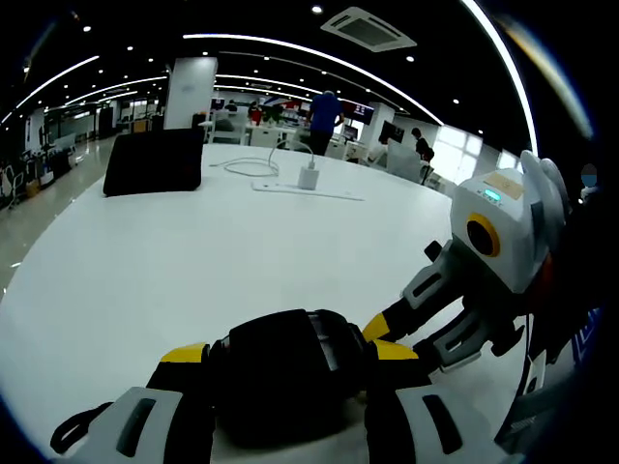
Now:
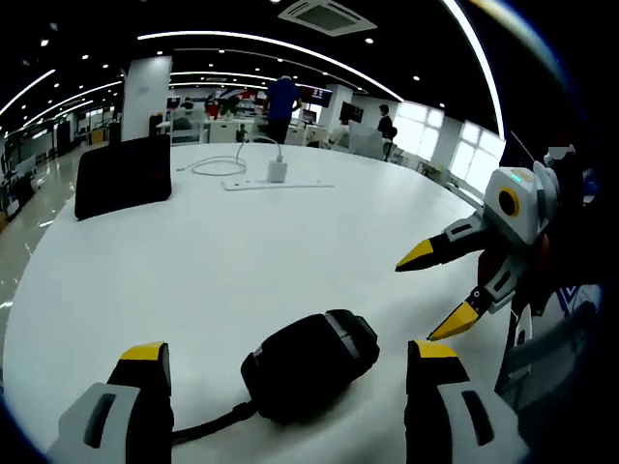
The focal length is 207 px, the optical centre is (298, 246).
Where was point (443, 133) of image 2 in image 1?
[480, 162]
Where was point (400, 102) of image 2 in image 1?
[440, 126]
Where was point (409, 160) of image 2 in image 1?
[446, 187]
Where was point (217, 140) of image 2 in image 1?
[256, 145]
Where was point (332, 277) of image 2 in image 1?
[344, 288]
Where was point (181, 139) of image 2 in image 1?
[222, 140]
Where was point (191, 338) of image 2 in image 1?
[183, 322]
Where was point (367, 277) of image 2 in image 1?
[381, 294]
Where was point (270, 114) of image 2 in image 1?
[312, 126]
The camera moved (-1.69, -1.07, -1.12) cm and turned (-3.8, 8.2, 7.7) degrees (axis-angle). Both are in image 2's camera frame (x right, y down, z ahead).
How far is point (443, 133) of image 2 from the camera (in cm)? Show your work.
Same point in image 1: (480, 162)
Lens distortion: too large to triangulate
Estimated depth ≈ 358.9 cm
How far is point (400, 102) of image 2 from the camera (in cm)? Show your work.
Same point in image 1: (440, 126)
Lens distortion: too large to triangulate
Estimated depth ≈ 429.2 cm
